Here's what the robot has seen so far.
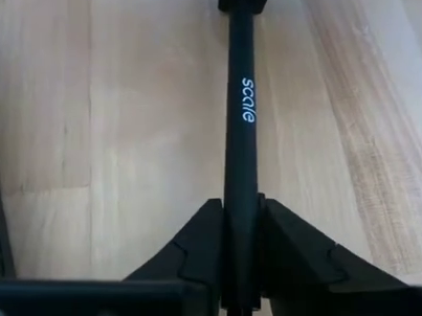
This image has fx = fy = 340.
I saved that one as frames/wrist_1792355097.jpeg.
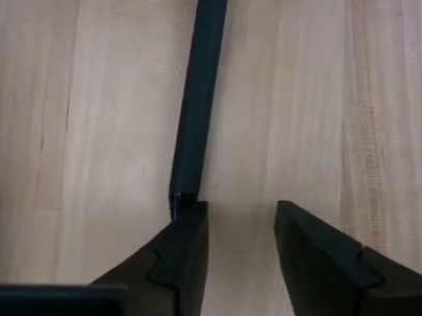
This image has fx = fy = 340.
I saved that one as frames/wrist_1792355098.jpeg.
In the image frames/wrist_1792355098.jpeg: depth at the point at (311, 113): 10.4 centimeters
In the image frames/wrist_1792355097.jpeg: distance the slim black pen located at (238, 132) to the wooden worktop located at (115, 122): 5.2 centimeters
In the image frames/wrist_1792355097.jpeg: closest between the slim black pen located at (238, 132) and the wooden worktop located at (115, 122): The slim black pen
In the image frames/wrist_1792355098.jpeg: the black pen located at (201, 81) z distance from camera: 10.4 centimeters
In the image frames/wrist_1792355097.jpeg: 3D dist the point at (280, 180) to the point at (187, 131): 3.9 centimeters
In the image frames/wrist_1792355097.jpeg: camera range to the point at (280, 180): 12.5 centimeters
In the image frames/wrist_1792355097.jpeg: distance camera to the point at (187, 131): 12.9 centimeters
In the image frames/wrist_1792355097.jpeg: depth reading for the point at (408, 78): 14.6 centimeters
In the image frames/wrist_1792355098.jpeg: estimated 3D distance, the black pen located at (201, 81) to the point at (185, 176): 3.0 centimeters
